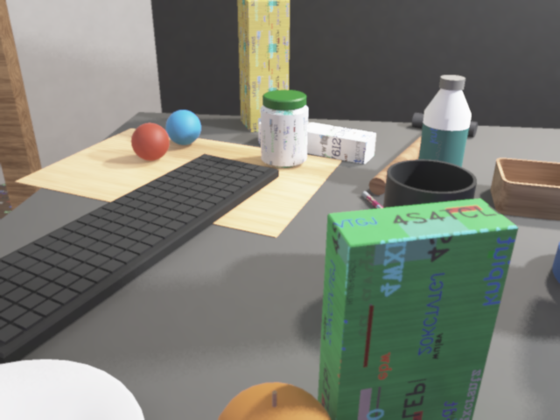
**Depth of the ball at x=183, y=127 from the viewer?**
82.8 centimeters

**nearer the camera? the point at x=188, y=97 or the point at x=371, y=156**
the point at x=371, y=156

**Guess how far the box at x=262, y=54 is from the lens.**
87.6 centimeters

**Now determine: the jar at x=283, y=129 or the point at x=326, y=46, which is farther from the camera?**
the point at x=326, y=46

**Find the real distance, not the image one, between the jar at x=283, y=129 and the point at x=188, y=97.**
51.3 centimeters

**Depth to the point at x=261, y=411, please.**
28.6 centimeters

